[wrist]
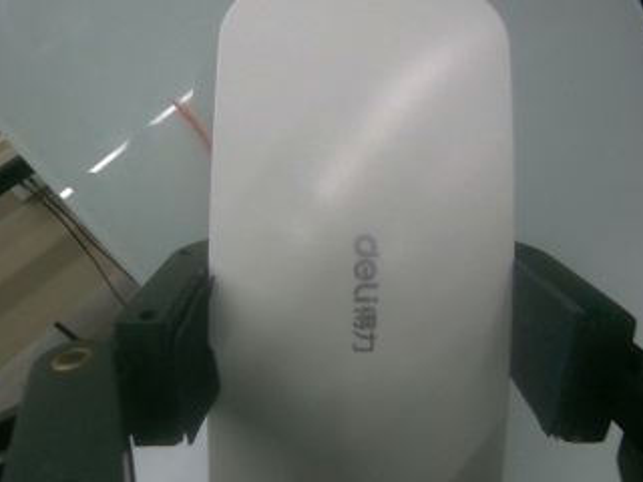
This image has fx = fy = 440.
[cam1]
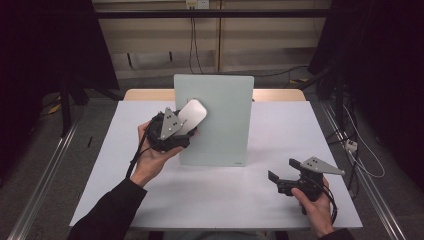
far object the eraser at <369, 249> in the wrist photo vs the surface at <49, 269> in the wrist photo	the surface at <49, 269> in the wrist photo
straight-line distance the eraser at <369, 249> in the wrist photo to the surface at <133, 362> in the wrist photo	2 inches
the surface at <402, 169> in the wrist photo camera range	3 inches
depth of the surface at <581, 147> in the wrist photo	7 inches
